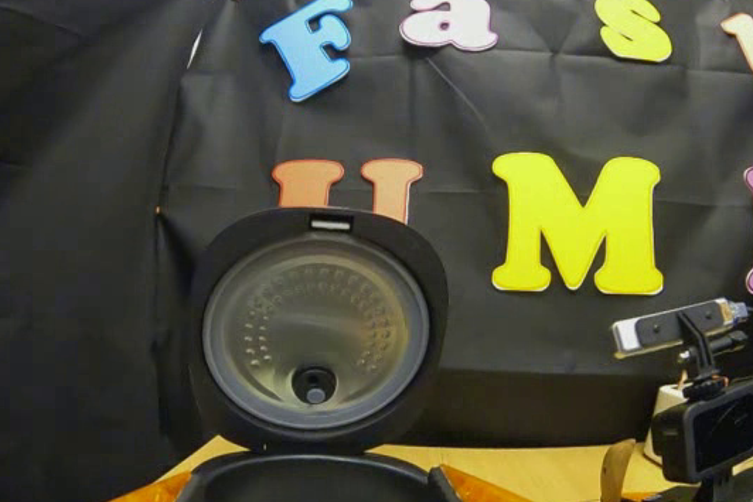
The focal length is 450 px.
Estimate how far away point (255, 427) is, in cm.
41.2
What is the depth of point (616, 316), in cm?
72.0
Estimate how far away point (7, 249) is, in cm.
74.5
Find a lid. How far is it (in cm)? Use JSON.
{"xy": [316, 330], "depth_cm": 40.6}
